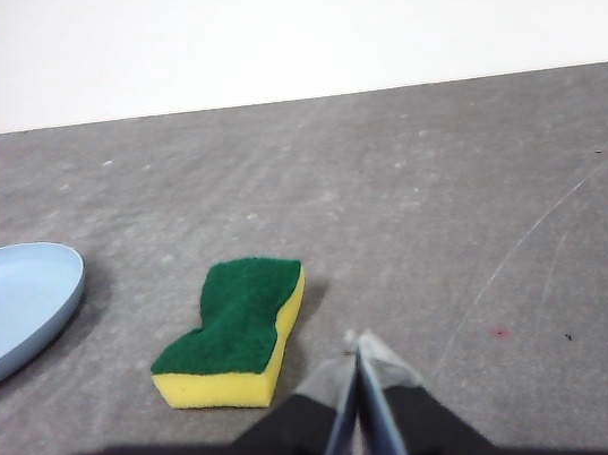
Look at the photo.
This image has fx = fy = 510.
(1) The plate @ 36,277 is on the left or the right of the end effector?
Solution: From what I can see, left.
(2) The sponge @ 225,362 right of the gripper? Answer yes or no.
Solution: No
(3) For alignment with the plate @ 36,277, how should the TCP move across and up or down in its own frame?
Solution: Move the gripper 26.8 cm left and 10.5 cm down.
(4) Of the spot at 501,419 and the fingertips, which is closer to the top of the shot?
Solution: The fingertips are nearer the top of the shot than the spot at 501,419.
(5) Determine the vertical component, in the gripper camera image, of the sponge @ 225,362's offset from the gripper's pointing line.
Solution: Shift 8.3 cm down to line up.
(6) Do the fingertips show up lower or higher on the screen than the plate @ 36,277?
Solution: In the image, the fingertips appear lower than the plate @ 36,277.
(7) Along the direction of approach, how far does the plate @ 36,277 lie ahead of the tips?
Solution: Around 27.5 cm to go.
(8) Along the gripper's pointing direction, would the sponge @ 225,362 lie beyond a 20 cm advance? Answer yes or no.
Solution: No
